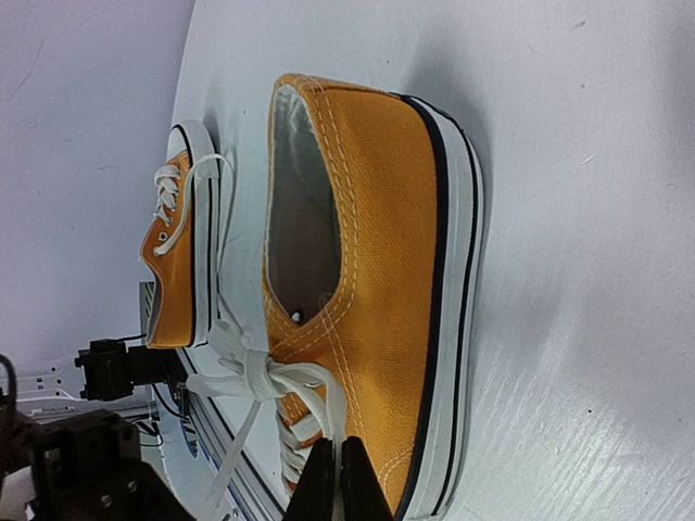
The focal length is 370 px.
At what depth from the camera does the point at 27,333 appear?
1.761 feet

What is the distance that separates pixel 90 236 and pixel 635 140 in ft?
2.361

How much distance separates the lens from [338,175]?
0.105 metres

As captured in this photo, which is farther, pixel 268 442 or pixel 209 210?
pixel 209 210

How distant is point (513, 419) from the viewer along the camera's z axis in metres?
0.125

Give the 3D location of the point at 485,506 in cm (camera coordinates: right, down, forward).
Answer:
(6.4, 10.8, 13.2)

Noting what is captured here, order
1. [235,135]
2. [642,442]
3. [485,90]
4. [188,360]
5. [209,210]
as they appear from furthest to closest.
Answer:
[188,360], [209,210], [235,135], [485,90], [642,442]

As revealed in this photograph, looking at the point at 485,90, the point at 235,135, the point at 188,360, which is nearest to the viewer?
the point at 485,90

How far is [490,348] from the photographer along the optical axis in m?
0.135

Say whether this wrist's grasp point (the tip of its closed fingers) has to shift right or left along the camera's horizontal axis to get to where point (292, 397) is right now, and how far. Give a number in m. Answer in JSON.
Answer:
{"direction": "left", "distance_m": 0.020}

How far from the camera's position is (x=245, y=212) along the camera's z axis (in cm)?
31.0

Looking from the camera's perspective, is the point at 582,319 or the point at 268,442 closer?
the point at 582,319

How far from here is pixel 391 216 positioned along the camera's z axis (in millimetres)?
108

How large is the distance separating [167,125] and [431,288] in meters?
0.617

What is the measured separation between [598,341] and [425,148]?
8.5cm

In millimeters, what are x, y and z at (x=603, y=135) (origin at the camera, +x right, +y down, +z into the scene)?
(85, -41, 96)

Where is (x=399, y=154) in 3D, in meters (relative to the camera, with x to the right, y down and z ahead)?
(0.018, -0.031, 0.107)

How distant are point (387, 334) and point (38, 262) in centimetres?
68.5

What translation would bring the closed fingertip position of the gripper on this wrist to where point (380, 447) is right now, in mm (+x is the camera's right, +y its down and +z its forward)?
(14, 21, 39)

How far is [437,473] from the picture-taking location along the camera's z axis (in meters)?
0.134

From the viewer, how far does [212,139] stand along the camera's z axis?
0.386 m

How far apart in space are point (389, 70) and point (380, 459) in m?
0.179

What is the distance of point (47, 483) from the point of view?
5.01 inches

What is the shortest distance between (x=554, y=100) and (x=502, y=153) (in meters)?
0.029

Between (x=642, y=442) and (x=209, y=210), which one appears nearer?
(x=642, y=442)

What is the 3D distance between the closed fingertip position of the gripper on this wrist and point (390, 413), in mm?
38

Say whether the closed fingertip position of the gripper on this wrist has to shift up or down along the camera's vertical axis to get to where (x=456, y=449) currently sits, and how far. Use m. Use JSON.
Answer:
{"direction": "down", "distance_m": 0.030}
